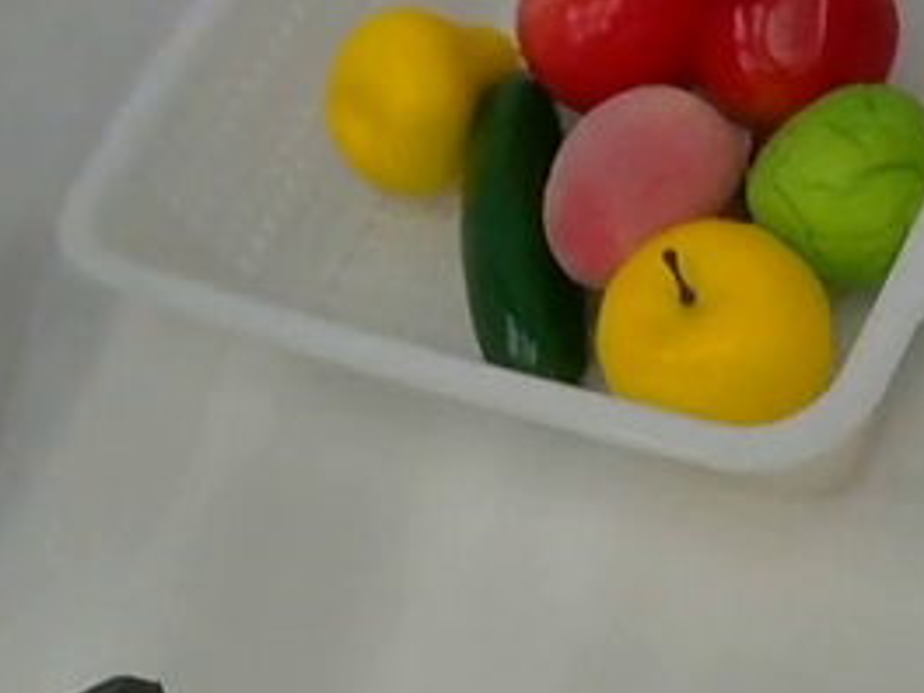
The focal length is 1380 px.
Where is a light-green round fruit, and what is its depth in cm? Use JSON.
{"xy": [841, 180], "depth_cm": 45.5}
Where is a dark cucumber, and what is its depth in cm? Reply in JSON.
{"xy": [530, 320], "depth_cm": 50.9}
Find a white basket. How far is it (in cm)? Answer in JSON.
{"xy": [222, 208], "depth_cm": 57.9}
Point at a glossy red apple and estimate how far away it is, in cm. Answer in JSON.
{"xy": [610, 5], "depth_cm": 52.2}
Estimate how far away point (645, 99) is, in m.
0.491
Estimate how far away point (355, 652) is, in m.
0.520
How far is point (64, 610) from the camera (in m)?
0.583
